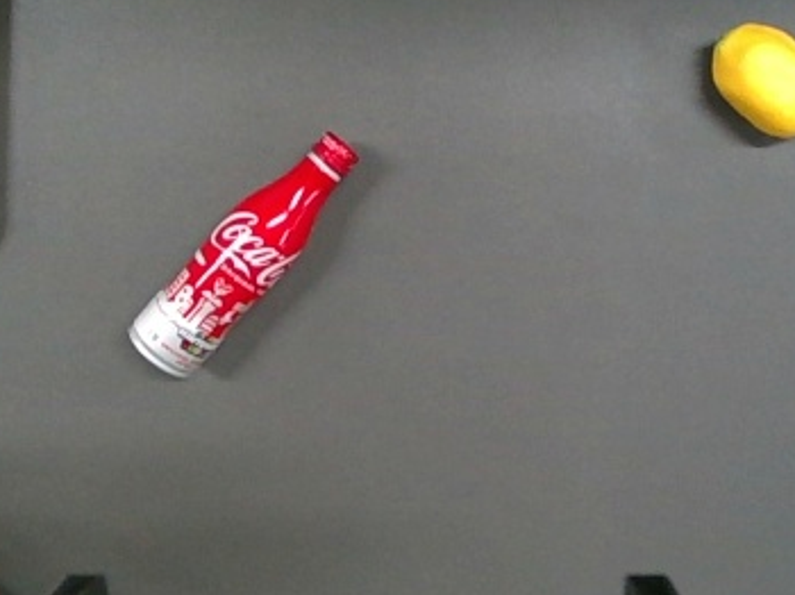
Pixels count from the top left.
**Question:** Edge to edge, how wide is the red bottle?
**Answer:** 5.3 centimetres

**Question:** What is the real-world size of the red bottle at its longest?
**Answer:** 19.3 centimetres

